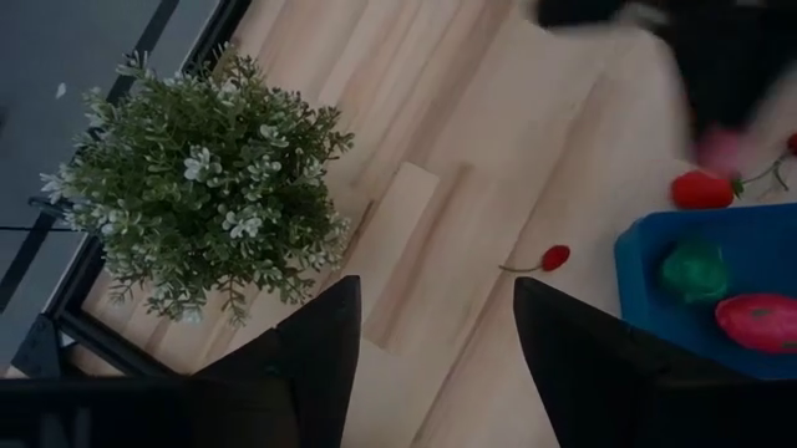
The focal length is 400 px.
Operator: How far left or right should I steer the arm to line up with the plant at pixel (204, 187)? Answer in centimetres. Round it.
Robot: 12 cm to the left
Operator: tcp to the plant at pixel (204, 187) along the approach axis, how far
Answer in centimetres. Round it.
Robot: 13 cm
